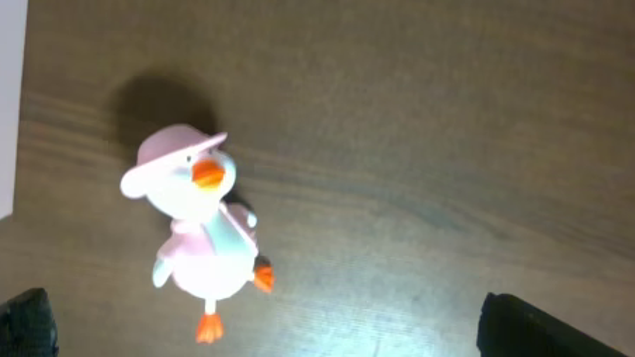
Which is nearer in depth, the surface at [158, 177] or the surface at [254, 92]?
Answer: The surface at [158, 177].
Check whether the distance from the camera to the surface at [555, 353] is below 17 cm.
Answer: Yes.
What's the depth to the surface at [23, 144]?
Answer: About 27.0 cm.
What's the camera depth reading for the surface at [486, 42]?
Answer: About 31.2 cm.
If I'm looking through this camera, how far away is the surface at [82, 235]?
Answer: About 28.8 cm.
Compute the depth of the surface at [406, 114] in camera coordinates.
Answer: About 31.1 cm.
